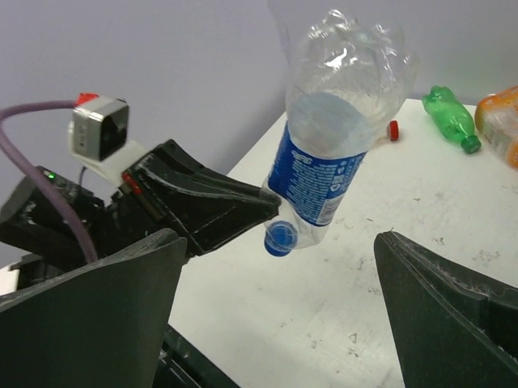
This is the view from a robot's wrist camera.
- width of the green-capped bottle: 0.063 m.
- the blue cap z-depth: 0.309 m.
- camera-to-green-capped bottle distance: 0.669 m.
